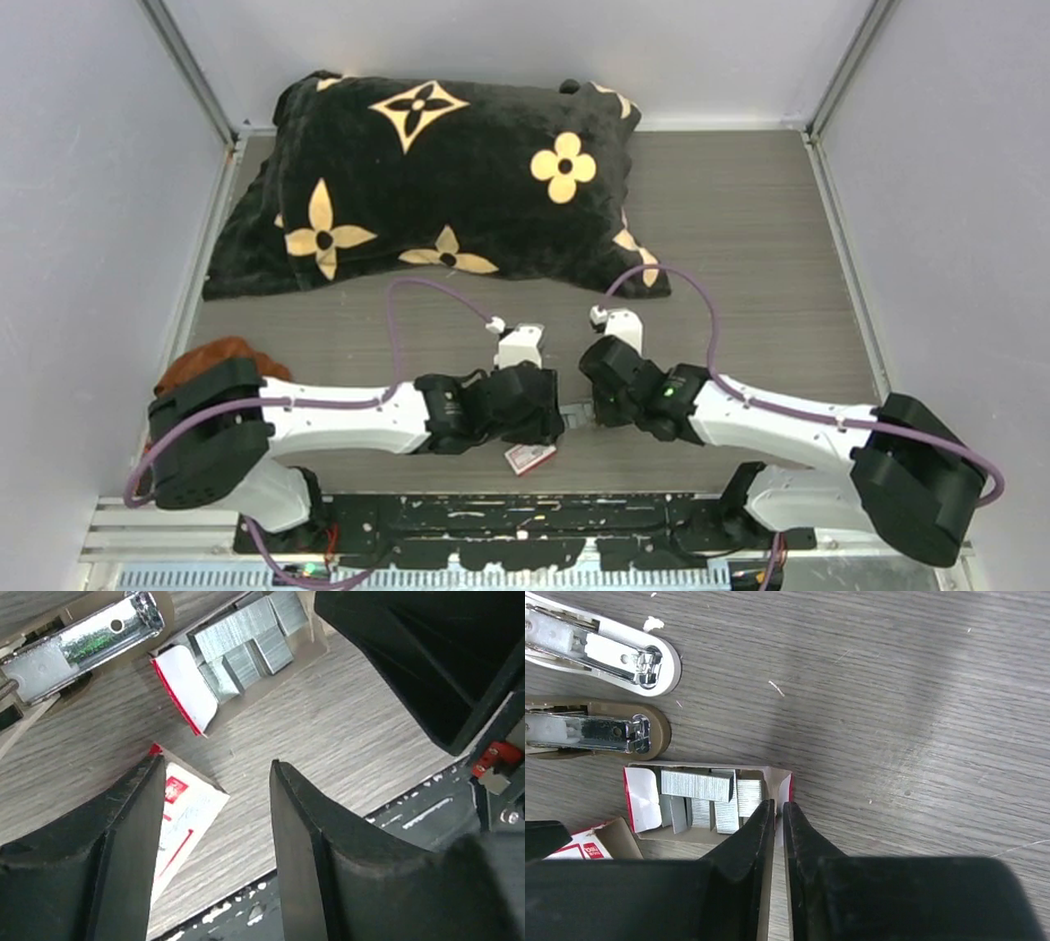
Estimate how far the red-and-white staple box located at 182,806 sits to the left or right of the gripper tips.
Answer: left by 1.3 cm
